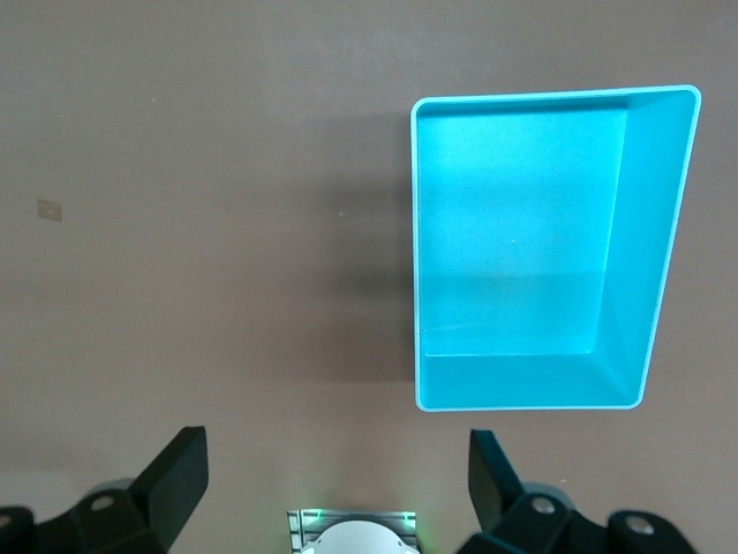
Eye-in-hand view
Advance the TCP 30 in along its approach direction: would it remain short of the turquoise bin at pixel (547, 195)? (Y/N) N
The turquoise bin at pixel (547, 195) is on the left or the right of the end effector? right
